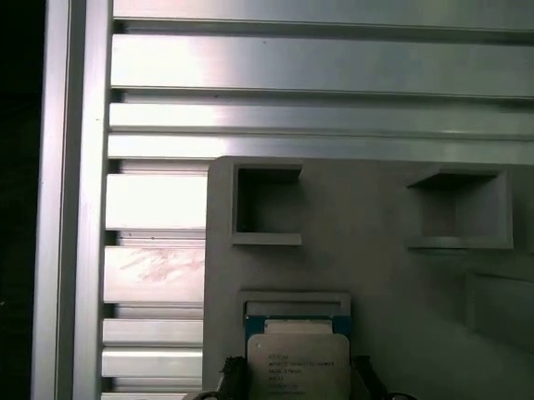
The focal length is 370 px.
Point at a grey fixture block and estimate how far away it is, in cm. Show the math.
Position in the image: (460, 206)
Endpoints: (409, 207), (511, 207)
Span in the image = 511 - 409 = 102 px
Real span ~ 5.0 cm
Distance from the camera = focal length * real span / span in the image = 370 * 5.0 / 102 = 18.1 cm
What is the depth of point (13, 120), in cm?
102.2
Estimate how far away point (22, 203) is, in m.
1.023
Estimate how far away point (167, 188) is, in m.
0.203
